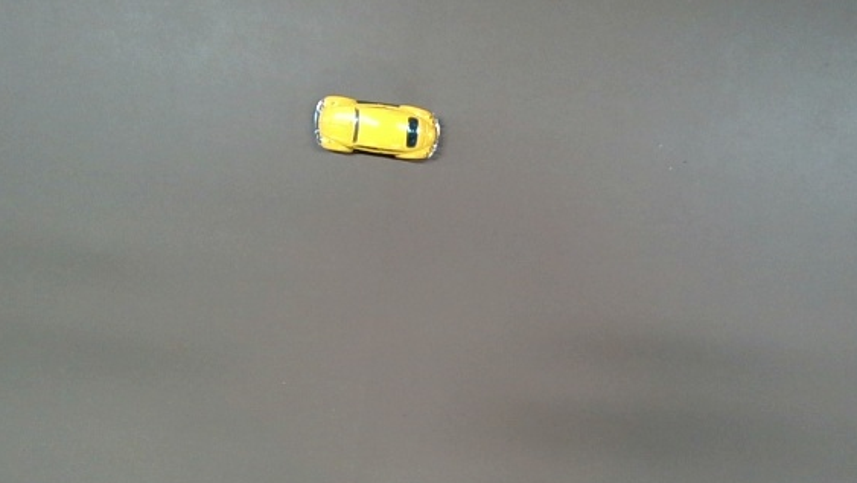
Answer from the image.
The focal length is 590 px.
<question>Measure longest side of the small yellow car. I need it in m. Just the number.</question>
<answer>0.113</answer>
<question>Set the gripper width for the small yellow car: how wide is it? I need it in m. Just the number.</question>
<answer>0.042</answer>
